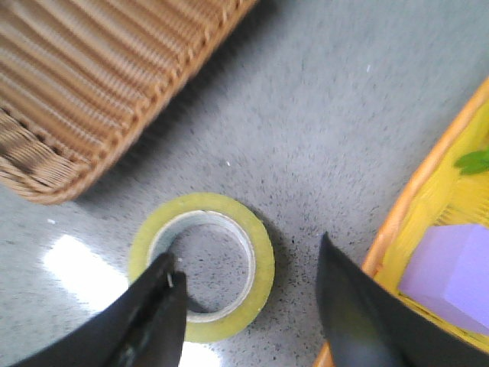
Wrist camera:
**Question:** If the image is covered over from the top downward, is the purple block at [445, 277] hidden before the tape?
**Answer:** no

**Question:** Which side of the tape, left or right, should a spoon go if it must sit between the tape and the purple block at [445, 277] in the picture?
**Answer:** right

**Question:** Turn this picture upside down. Is the tape then on the left or right of the purple block at [445, 277]?
**Answer:** right

**Question:** If this photo were placed immediately to the left of another photo, would the yellow basket at [438, 196] be closer to the join than to this photo's outer edge?
**Answer:** yes

**Question:** If you had to point to where the yellow basket at [438, 196] is, would you point right or left of centre?
**Answer:** right

